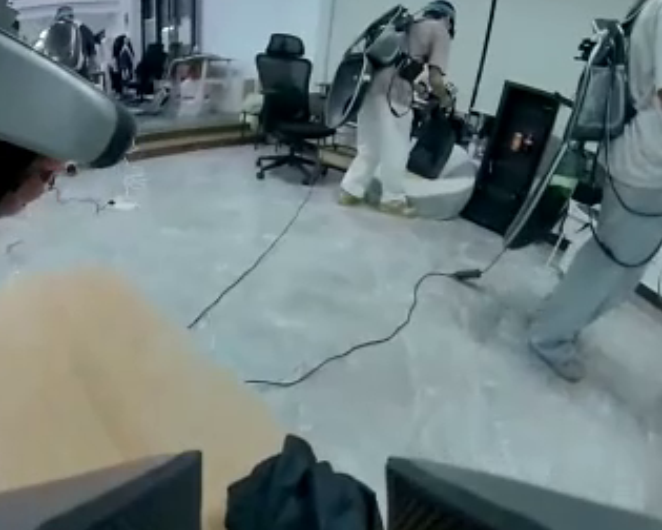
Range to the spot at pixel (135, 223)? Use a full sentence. From the lens, the spot at pixel (135, 223) is about 164 centimeters away.
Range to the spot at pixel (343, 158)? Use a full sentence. From the lens, the spot at pixel (343, 158) is about 294 centimeters away.
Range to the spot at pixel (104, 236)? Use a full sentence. From the lens, the spot at pixel (104, 236) is about 149 centimeters away.
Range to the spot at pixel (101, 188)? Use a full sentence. From the lens, the spot at pixel (101, 188) is about 208 centimeters away.
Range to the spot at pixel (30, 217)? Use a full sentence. From the lens, the spot at pixel (30, 217) is about 161 centimeters away.
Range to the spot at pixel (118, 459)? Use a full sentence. From the lens, the spot at pixel (118, 459) is about 24 centimeters away.
